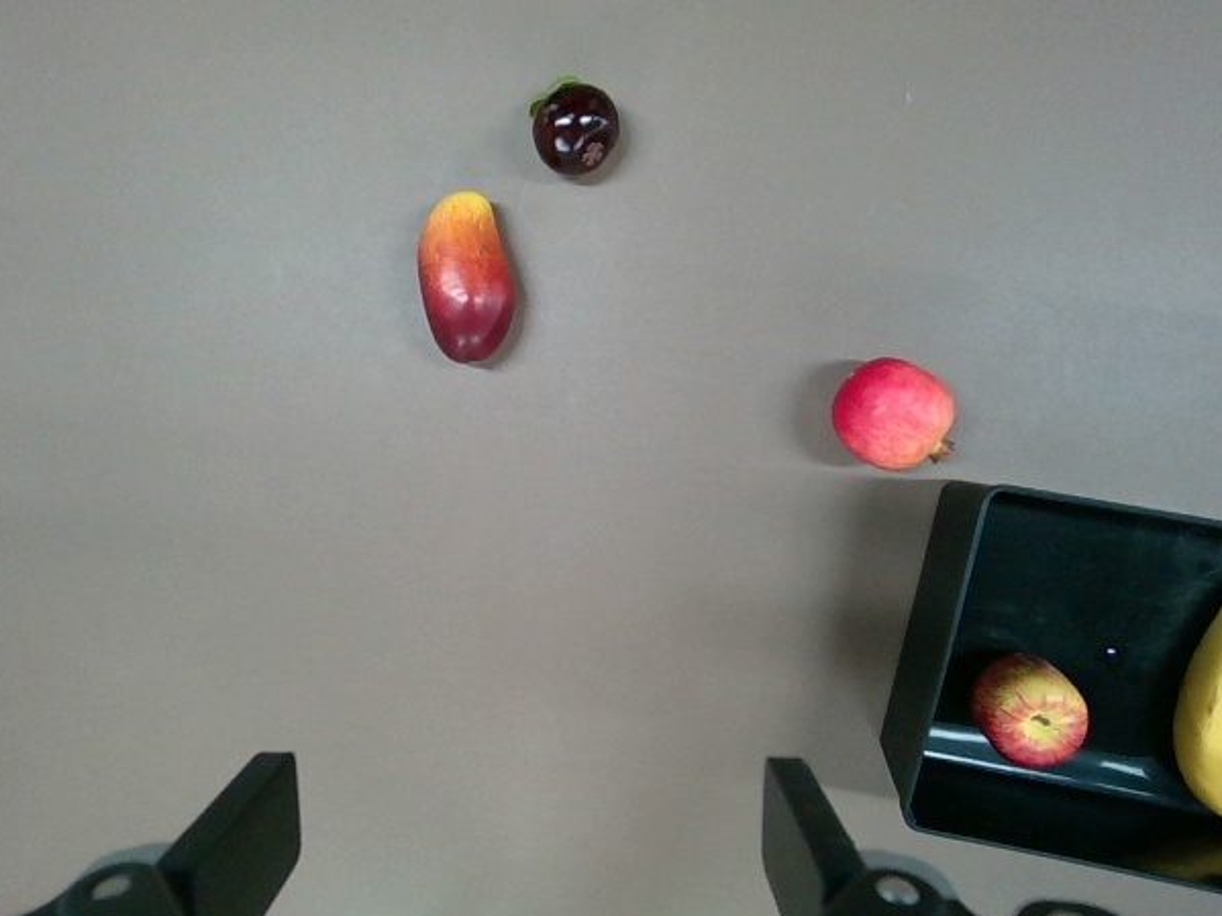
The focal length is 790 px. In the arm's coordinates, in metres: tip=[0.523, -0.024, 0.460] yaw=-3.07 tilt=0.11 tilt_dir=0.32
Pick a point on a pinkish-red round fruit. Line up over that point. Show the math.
Pinkish-red round fruit: at (892, 409)
Spot straight below the gripper: (632, 508)
Error right in the image ≈ 0.176 m
Error up in the image ≈ 0.075 m
Image right, in the arm's axes = (cos(yaw), sin(yaw)) = (cos(-3.07), sin(-3.07)) = (-0.997, -0.072)
Image up, in the arm's axes = (-sin(yaw), cos(yaw)) = (0.072, -0.997)
Move = error right * image right + error up * image up = 0.176 * (-0.997, -0.072) + 0.075 * (0.072, -0.997) = (-0.170, -0.087) m
New position = tip + move = (0.523, -0.024) + (-0.170, -0.087) = (0.353, -0.111) m
Length of the move = sqrt((-0.170)^2 + (-0.087)^2) = 0.191 m
Lined up before moving (within 0.02 m)? 0.191 >= 0.02, so no
